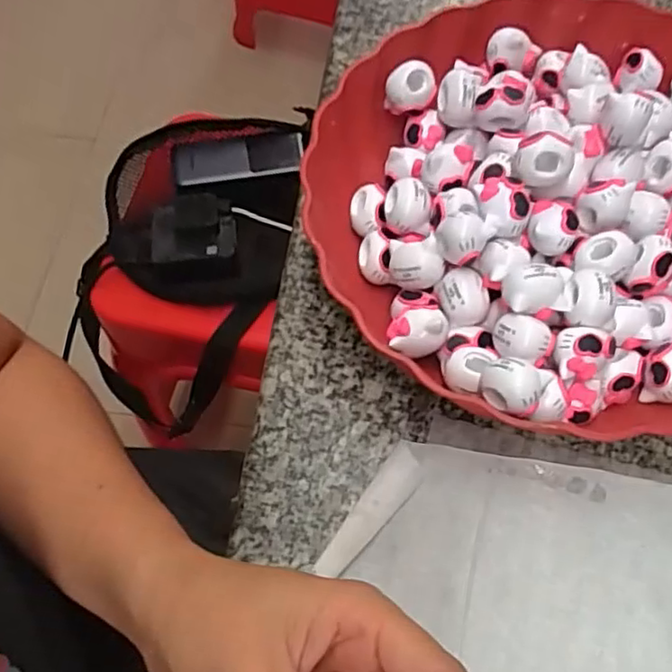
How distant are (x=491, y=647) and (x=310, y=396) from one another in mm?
135

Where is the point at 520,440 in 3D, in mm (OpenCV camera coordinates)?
(84, 48, 279)

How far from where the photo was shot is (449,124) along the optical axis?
34.3cm

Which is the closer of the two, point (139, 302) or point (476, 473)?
point (476, 473)

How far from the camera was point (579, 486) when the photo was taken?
257 millimetres

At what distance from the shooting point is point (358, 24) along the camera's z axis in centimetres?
43.1

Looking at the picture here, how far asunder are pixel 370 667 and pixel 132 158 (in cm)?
60.3

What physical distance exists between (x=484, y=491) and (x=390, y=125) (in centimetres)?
20.2

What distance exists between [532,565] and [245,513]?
0.405ft

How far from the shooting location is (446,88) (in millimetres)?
337

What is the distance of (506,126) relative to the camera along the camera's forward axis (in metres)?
0.321

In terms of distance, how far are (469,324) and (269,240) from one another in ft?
1.330

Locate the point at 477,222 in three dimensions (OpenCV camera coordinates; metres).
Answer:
(0.061, -0.046, 0.277)

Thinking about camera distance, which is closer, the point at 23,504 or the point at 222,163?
the point at 23,504

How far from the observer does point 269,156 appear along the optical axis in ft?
2.206

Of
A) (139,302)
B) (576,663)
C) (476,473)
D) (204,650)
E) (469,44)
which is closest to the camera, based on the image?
(204,650)

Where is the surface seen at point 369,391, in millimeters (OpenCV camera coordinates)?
(17, 27, 296)

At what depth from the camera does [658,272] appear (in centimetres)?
27.4

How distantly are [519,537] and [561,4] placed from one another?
10.81 inches

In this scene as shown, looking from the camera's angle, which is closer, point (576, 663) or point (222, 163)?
point (576, 663)

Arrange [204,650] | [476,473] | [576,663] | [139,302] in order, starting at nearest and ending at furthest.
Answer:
[204,650] < [576,663] < [476,473] < [139,302]

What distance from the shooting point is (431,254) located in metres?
0.285

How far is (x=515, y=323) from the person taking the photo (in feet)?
0.854
